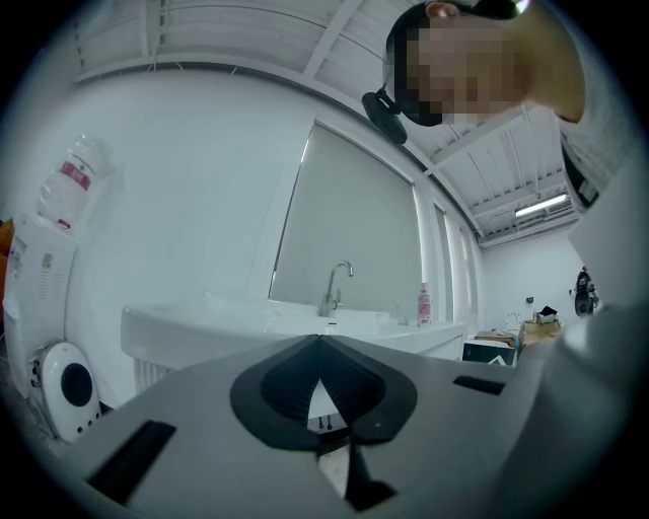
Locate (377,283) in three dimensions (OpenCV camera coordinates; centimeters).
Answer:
(42.6, 18.1, 115.0)

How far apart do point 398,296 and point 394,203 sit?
0.996m

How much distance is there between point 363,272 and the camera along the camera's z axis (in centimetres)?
110.3

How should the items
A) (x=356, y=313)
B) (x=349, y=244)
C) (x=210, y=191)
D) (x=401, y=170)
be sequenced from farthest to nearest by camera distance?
(x=401, y=170), (x=349, y=244), (x=356, y=313), (x=210, y=191)

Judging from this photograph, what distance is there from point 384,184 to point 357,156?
16.87 inches

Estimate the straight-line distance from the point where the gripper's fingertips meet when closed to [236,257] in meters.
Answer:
0.623

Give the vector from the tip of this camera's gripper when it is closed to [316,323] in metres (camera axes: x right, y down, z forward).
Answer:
(-0.034, 0.210, 0.493)

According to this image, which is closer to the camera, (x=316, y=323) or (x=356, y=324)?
(x=316, y=323)

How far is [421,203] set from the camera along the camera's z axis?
5.726ft

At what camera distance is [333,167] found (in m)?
1.199

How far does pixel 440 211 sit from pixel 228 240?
122.99 inches

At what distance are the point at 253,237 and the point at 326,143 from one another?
3.997 feet

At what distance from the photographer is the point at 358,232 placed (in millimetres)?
1161

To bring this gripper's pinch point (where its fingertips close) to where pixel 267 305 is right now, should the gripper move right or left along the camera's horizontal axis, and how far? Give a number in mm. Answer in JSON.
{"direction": "left", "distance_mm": 240}

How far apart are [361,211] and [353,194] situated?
0.169 meters

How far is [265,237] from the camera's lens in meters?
0.678

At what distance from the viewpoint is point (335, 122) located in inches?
49.42

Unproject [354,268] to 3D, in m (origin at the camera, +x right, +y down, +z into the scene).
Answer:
(0.221, 0.056, 1.068)

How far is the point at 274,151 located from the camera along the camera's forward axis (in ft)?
2.620

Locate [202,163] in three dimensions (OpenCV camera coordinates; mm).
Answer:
(-625, -501, 588)

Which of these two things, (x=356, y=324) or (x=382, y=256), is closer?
(x=356, y=324)

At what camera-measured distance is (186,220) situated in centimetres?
52.3

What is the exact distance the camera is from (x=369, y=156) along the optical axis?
1532mm

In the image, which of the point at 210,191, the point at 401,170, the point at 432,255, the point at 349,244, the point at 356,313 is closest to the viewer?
the point at 210,191

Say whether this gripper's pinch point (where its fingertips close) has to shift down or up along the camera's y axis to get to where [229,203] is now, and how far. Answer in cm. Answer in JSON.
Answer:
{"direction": "up", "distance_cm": 32.2}

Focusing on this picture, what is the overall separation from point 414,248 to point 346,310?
1184mm

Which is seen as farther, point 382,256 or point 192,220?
point 382,256
